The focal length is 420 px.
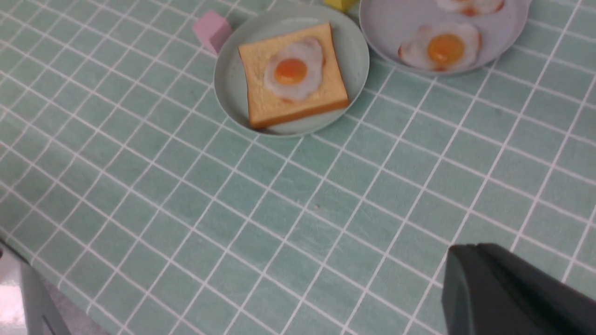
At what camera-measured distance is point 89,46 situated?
612mm

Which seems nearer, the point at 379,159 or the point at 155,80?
the point at 379,159

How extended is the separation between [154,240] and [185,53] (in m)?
0.257

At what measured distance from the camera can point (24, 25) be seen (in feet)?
2.170

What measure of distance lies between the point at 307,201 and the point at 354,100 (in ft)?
0.408

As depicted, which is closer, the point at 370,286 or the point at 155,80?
the point at 370,286

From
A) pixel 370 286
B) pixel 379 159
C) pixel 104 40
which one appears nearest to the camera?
pixel 370 286

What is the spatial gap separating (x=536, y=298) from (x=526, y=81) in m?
0.435

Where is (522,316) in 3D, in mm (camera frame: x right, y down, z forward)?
(42, 28, 83)

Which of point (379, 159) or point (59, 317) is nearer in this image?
point (379, 159)

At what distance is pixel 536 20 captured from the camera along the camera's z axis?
0.484 m

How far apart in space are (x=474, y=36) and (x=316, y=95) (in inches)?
7.47

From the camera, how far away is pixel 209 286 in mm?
439

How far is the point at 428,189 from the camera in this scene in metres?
0.432

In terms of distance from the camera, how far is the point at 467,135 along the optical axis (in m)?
0.447

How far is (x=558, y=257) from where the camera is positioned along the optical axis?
38.5 centimetres

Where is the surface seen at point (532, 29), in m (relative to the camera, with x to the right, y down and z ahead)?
(0.256, -0.165, 0.480)

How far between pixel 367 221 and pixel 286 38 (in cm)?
24.7

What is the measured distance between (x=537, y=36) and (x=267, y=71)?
308mm

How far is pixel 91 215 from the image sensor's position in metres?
0.500

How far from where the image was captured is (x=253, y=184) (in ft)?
1.555

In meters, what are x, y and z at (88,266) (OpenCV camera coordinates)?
(-0.245, 0.102, 0.476)

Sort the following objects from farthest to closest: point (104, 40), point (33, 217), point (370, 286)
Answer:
point (104, 40) → point (33, 217) → point (370, 286)
